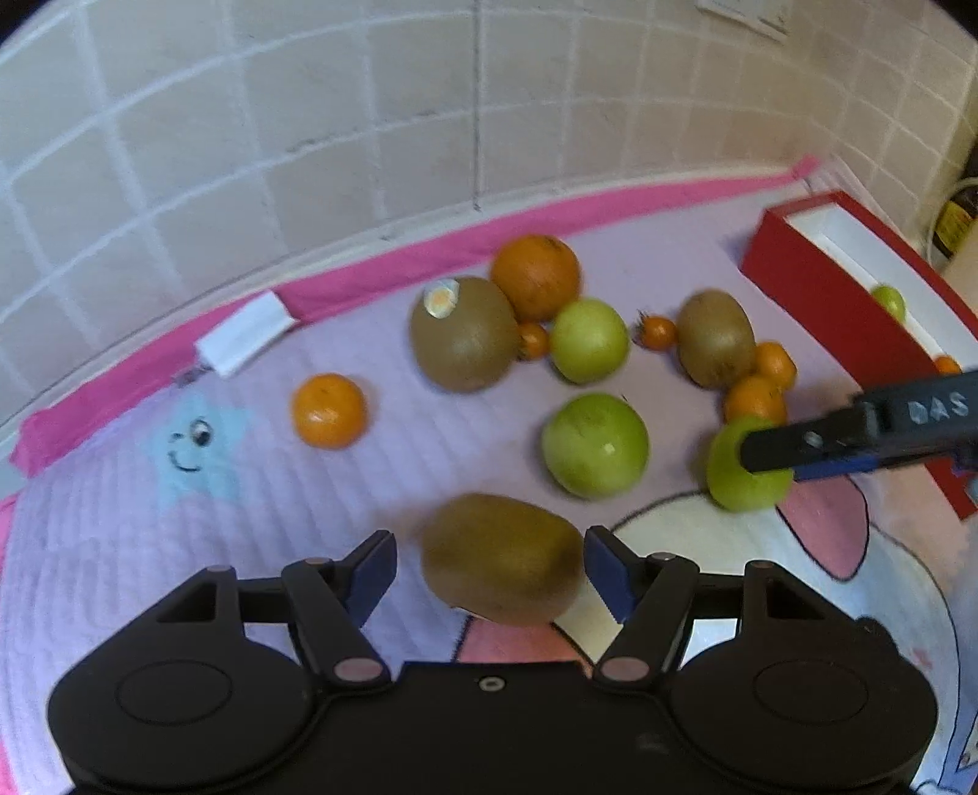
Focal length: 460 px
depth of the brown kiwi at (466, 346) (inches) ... 9.1
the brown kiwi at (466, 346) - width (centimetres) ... 5.7
